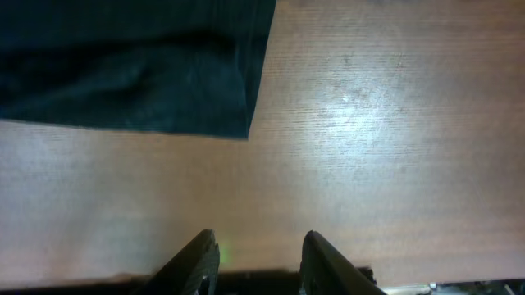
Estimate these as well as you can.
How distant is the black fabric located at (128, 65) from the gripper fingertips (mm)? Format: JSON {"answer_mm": 126}
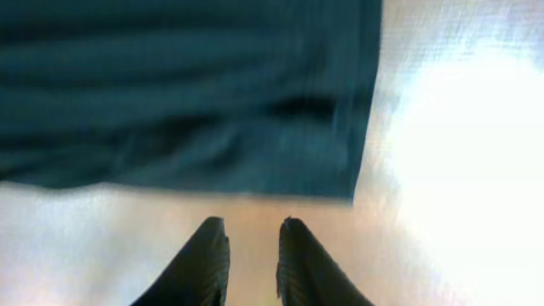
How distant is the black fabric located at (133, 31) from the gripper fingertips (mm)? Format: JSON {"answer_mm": 131}
